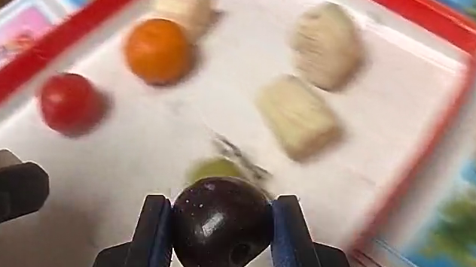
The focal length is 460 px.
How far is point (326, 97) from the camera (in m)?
0.23
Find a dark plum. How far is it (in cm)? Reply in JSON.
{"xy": [221, 228], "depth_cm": 10.9}
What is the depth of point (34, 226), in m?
0.20
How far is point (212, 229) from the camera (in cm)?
11.0
